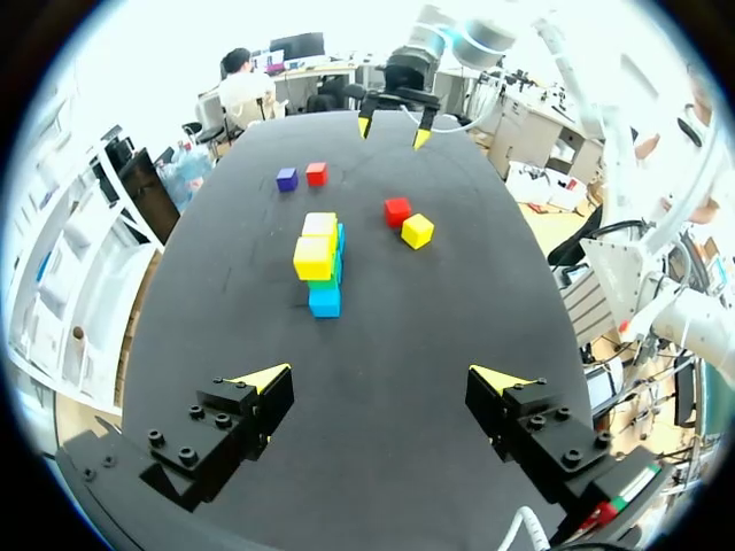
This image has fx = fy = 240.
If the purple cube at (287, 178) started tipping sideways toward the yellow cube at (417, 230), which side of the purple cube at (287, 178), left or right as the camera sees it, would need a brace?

right

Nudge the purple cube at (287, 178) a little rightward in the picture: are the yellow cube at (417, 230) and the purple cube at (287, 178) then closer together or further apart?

closer together

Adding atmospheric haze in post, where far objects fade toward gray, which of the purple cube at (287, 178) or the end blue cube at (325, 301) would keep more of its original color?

the end blue cube

